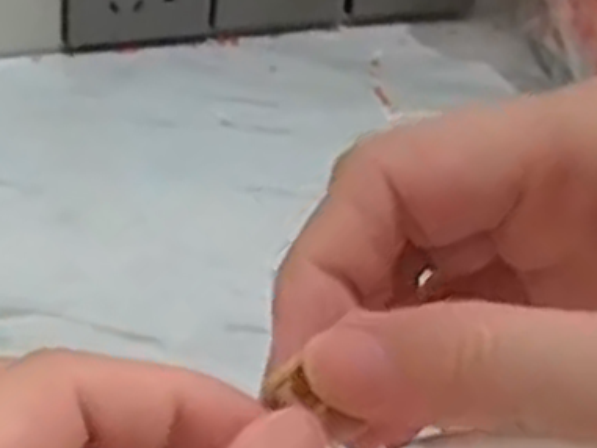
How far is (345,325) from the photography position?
0.674 ft

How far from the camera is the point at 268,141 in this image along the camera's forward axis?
592 mm

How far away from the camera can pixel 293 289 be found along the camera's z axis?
20.8 cm

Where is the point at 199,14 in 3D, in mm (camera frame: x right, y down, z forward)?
(-55, -117, 651)

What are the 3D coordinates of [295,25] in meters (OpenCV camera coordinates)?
(-0.002, -0.117, 0.690)

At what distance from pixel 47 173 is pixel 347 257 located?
36.0cm

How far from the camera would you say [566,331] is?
0.19 m

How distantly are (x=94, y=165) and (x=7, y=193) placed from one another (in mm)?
47

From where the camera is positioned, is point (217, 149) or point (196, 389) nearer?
point (196, 389)

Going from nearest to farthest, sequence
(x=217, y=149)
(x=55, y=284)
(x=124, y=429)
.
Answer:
1. (x=124, y=429)
2. (x=55, y=284)
3. (x=217, y=149)

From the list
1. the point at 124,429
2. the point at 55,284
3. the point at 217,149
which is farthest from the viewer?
the point at 217,149

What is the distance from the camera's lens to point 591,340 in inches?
7.32

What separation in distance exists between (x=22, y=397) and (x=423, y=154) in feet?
0.26

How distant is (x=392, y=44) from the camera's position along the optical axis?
2.252 feet

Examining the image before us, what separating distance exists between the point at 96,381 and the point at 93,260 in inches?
12.12

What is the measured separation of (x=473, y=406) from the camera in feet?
0.62

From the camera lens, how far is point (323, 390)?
0.20m

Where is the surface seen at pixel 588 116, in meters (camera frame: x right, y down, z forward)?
(0.049, -0.018, 0.199)

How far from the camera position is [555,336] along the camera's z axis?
18.7cm

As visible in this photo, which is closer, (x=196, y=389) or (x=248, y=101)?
(x=196, y=389)

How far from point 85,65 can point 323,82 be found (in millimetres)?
131

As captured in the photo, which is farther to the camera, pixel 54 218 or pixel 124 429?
pixel 54 218

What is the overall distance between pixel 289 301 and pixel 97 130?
38.4cm
